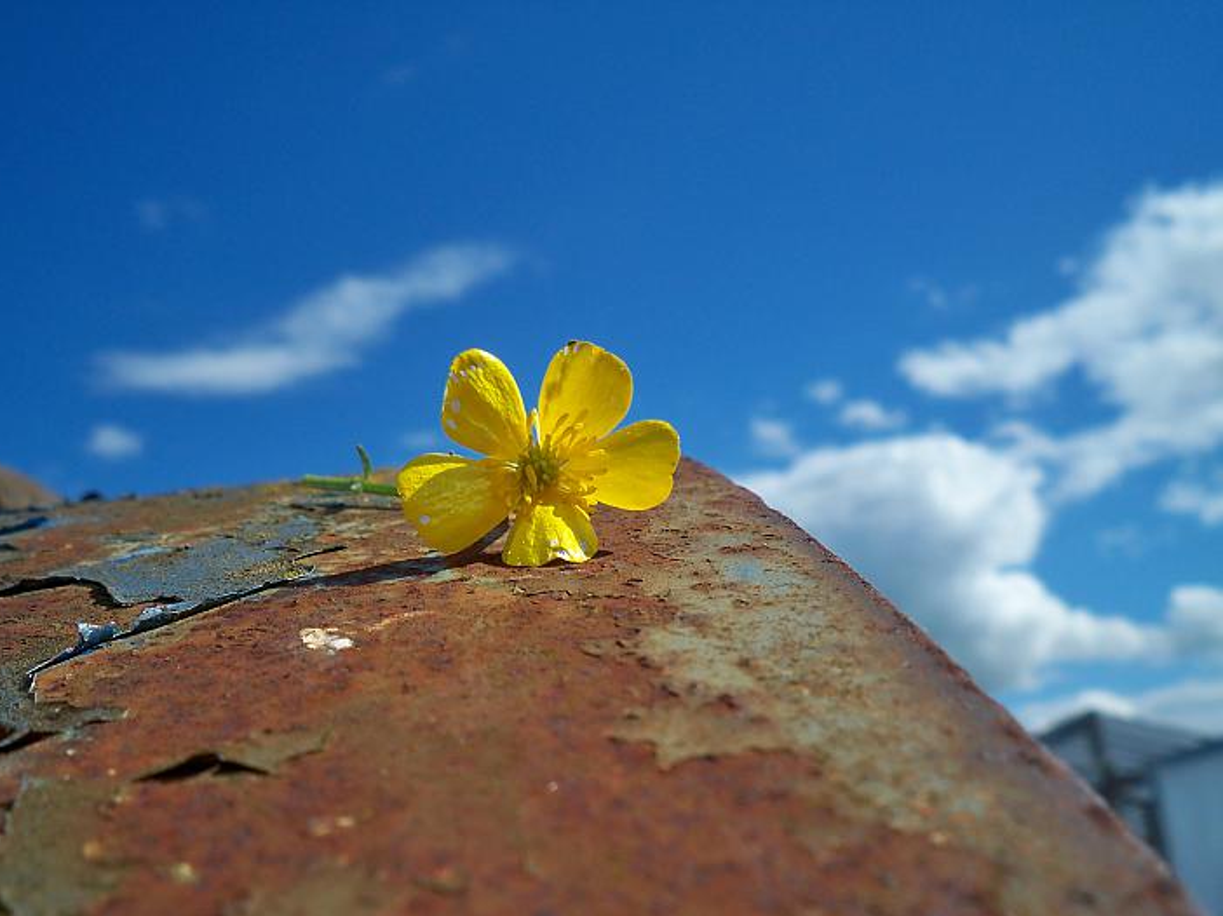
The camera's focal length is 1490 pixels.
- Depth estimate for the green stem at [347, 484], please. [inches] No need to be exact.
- About 6in.
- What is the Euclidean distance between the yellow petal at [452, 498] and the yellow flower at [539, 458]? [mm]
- Straight line: 8mm.
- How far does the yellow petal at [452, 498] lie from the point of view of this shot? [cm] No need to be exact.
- The depth is 13cm.
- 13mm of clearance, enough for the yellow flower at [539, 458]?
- no
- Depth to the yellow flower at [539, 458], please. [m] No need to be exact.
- 0.13m from the camera.
